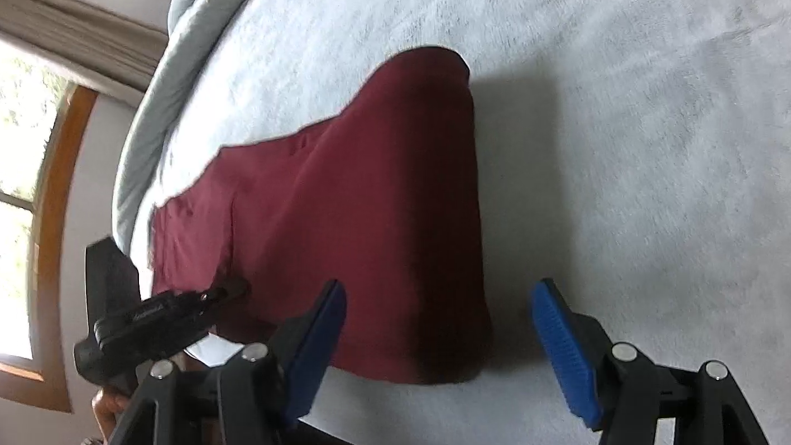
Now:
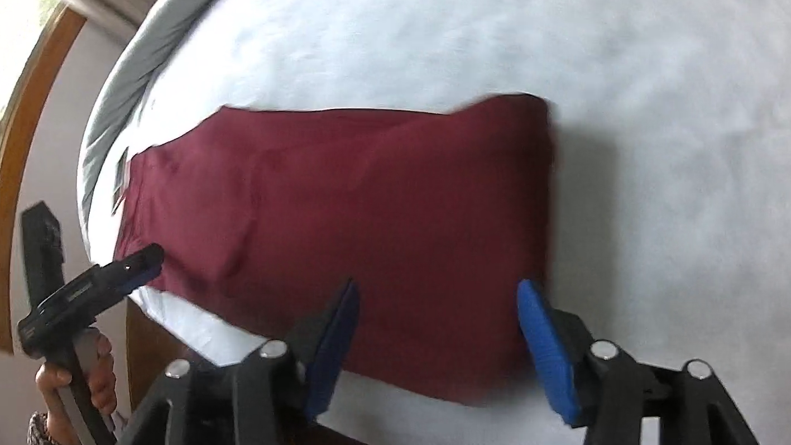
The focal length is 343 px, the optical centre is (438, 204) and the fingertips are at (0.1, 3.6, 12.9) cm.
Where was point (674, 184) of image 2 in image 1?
[651, 113]
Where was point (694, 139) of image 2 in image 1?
[664, 58]
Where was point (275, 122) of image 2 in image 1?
[264, 150]
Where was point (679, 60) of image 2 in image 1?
out of view
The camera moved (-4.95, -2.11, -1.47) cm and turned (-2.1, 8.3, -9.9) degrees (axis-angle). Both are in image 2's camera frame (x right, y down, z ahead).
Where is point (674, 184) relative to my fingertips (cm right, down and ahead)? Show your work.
In image 1: (651, 113)
Lens distortion: too large to triangulate
Depth ≈ 16.5 cm
Right of the camera ≈ 13.7 cm
Down from the camera ≈ -1.2 cm
Offset = (right, down, depth) - fingertips = (13.7, -1.2, 16.5) - (0.1, 3.6, 12.9) = (13.6, -4.8, 3.6) cm
Between the fingers? no
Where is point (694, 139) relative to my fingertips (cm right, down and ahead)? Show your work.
In image 1: (664, 58)
Lens distortion: too large to triangulate
Depth ≈ 16.4 cm
Right of the camera ≈ 15.6 cm
Down from the camera ≈ -4.0 cm
Offset = (right, down, depth) - fingertips = (15.6, -4.0, 16.4) - (0.1, 3.6, 12.9) = (15.5, -7.6, 3.5) cm
Between the fingers? no
